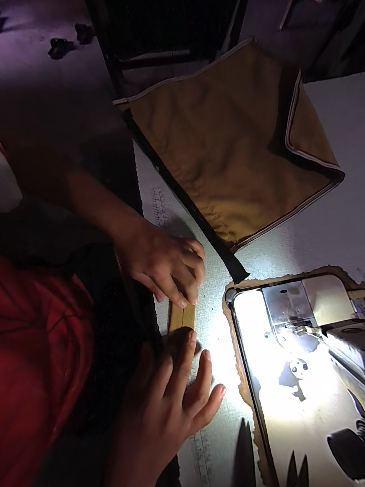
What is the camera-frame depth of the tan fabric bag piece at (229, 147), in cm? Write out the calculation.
Edge pixels: (119, 99), (245, 279)
Real size parallel to the image plane: about 40.0 cm
Apparent size = sqrt((245 - 119)^2 + (279 - 99)^2) = 220 px
Focal length: about 160 px
Distance = focal length * real size / apparent size = 160 * 40.0 / 220 = 29.1 cm
